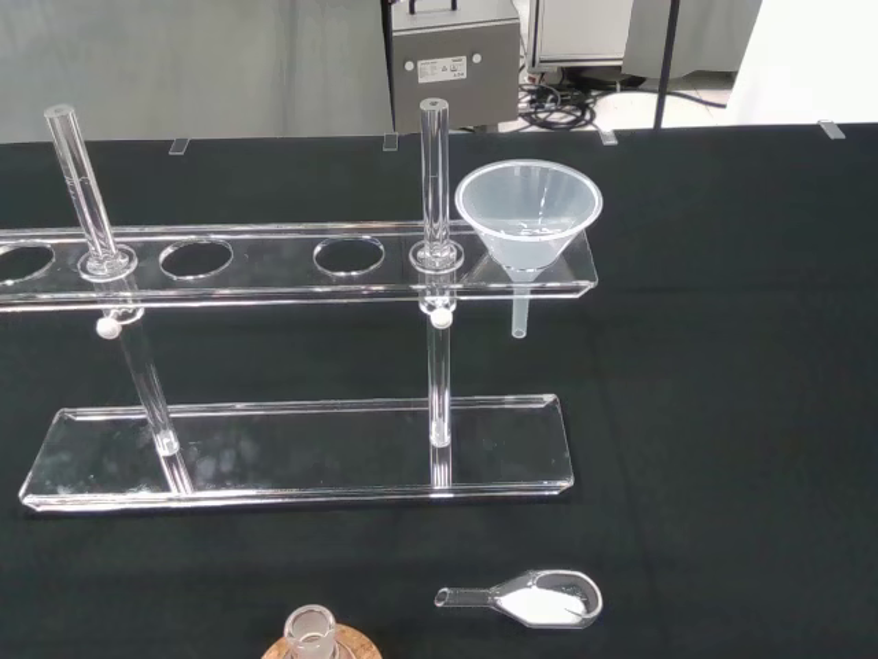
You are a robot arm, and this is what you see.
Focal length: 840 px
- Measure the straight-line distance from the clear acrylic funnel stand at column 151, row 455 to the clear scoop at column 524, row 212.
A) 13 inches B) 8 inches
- A
